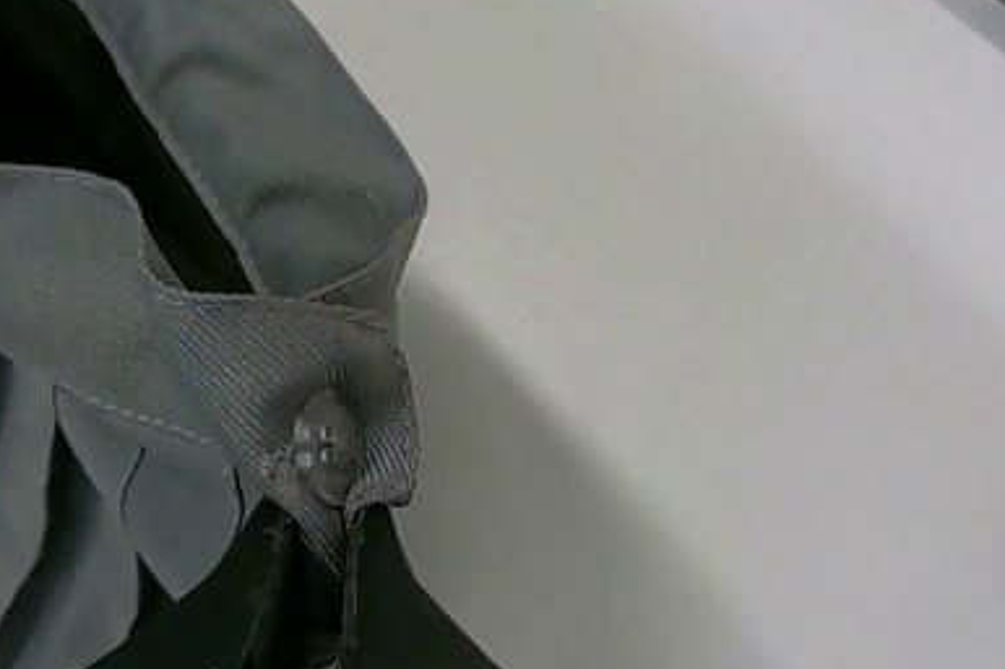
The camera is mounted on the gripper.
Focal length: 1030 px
[INFO] camera depth of the small button: 5 inches.
